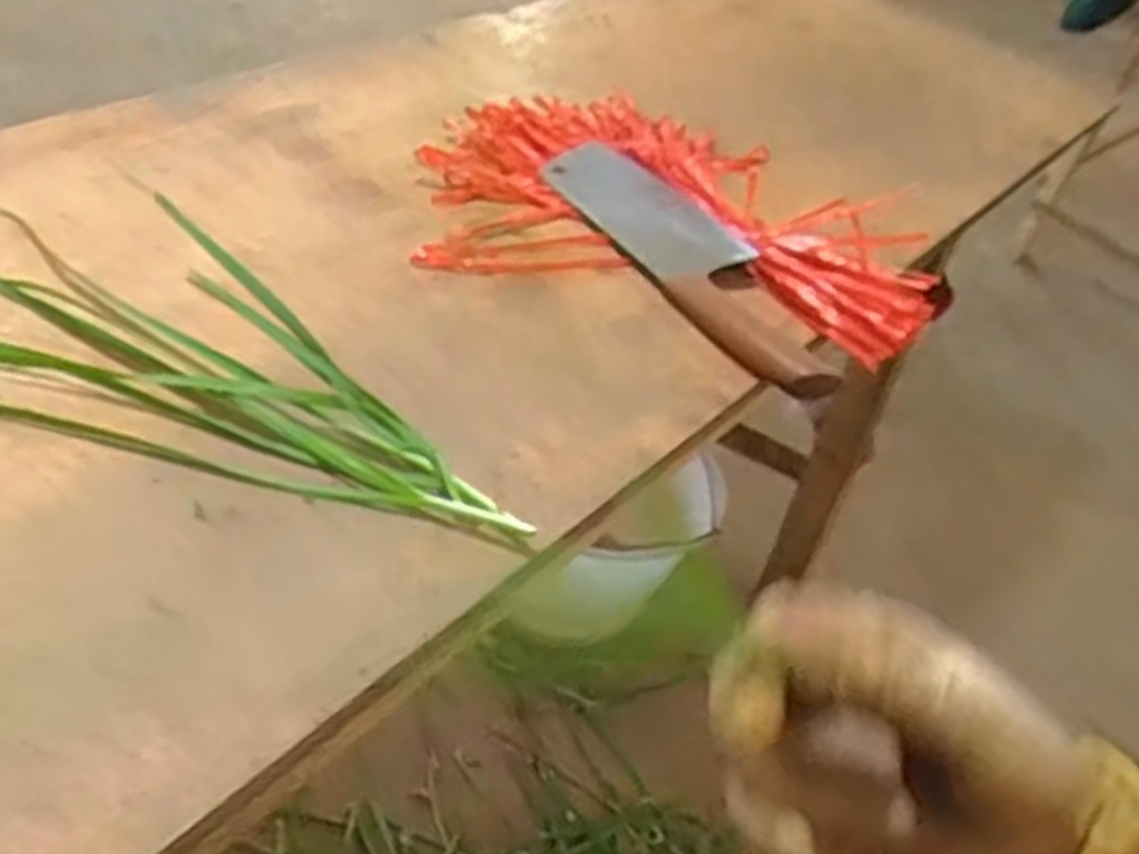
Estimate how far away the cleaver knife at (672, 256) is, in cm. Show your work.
Opposite edges: (577, 146), (833, 392)
True size parallel to the image plane ≈ 22.3 cm
Size in the image = √((833 − 577)² + (392 − 146)²) = 355 px
Focal length ≈ 1090 px
Distance = focal length × true size ÷ size in the image = 1090 × 22.3 ÷ 355 = 68.5 cm
